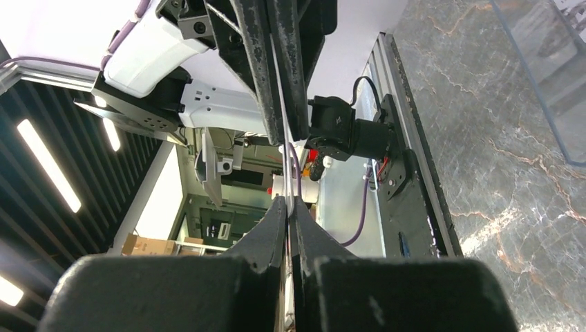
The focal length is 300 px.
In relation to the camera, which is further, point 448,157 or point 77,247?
point 77,247

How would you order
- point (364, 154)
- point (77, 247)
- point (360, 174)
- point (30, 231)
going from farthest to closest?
point (77, 247)
point (30, 231)
point (360, 174)
point (364, 154)

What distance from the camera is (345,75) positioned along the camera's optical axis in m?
0.768

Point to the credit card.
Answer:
(286, 173)

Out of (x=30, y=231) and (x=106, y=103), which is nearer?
(x=106, y=103)

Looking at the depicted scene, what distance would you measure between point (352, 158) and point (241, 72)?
60.5cm

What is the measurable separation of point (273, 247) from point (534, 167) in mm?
247

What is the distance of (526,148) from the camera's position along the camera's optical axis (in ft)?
0.795

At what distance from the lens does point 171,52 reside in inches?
12.22

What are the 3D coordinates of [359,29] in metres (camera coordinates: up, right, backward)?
(0.311, 0.154, -0.671)

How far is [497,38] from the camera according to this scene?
297mm

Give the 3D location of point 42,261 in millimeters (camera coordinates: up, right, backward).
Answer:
(-975, -2570, -3050)

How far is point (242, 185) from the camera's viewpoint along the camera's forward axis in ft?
15.341

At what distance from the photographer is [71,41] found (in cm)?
73.8

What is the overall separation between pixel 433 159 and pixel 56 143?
3617 mm

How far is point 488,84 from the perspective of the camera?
0.976ft

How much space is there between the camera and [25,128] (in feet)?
8.540

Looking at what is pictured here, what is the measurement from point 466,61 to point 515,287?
0.799ft
